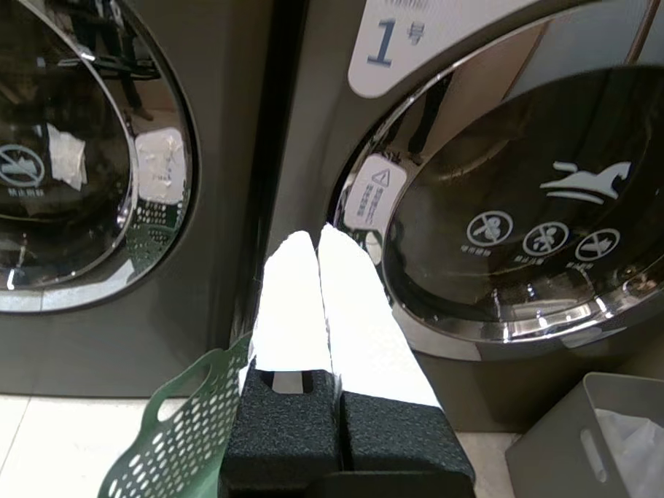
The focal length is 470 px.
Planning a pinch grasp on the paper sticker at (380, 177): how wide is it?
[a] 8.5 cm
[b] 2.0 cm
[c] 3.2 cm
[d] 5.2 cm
d
